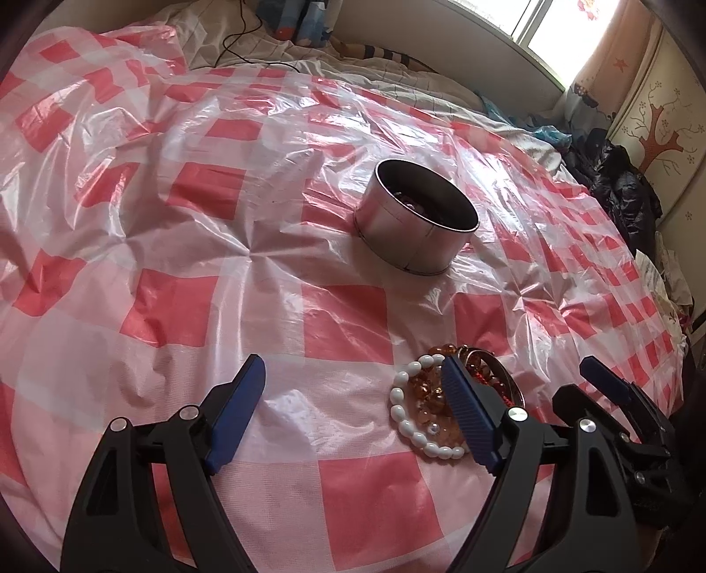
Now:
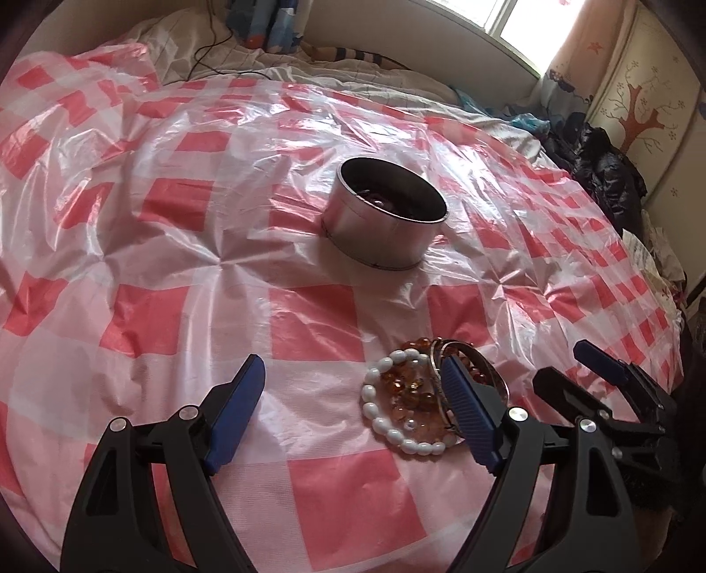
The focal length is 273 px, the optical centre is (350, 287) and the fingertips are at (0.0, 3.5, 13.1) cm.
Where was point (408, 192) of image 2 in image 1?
[439, 197]
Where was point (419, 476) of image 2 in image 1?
[439, 479]
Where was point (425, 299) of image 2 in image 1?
[451, 305]
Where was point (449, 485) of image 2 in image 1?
[466, 489]
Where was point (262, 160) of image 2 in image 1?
[294, 153]
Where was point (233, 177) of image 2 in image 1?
[265, 168]
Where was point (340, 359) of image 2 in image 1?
[370, 360]
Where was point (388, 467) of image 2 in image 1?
[411, 469]
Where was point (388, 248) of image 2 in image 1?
[420, 253]
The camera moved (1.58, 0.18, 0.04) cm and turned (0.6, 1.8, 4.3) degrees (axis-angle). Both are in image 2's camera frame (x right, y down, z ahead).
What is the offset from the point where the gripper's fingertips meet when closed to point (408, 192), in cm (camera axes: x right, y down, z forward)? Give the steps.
Match in image 1: (439, 197)
Lens distortion: too large to triangulate
Depth ~ 24.8 cm
Right of the camera ~ 5.6 cm
Down from the camera ~ -9.1 cm
Offset = (right, down, depth) - fingertips = (5.6, -9.1, 24.8) - (0.0, 3.5, 13.1) = (5.6, -12.6, 11.7) cm
Between the fingers? no
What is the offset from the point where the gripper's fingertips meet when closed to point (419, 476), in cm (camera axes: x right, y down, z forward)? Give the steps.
Match in image 1: (439, 479)
Lens distortion: too large to triangulate
Depth ~ 11.4 cm
Right of the camera ~ 3.6 cm
Down from the camera ~ 9.9 cm
Offset = (right, down, depth) - fingertips = (3.6, 9.9, 11.4) - (0.0, 3.5, 13.1) = (3.6, 6.4, -1.7) cm
Between the fingers? no
